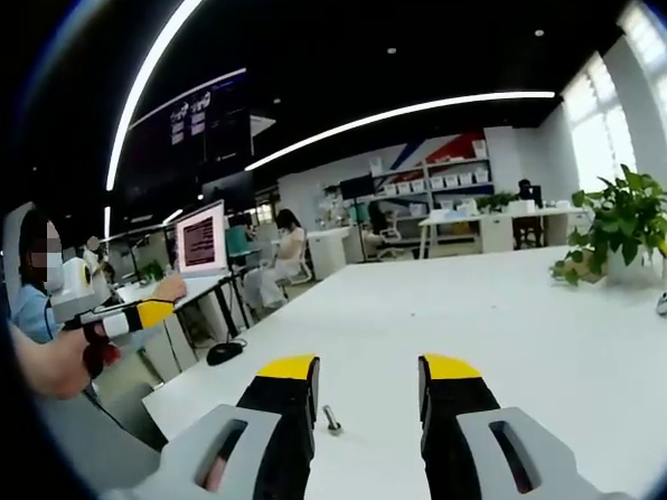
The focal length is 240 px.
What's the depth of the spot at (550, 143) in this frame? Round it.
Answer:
around 3.1 m
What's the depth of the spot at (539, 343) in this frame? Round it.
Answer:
around 0.3 m
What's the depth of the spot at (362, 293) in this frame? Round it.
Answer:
around 0.9 m
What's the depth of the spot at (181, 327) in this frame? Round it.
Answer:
around 1.8 m
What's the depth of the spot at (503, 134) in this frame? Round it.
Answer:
around 4.1 m
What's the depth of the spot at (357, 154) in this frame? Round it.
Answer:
around 6.0 m
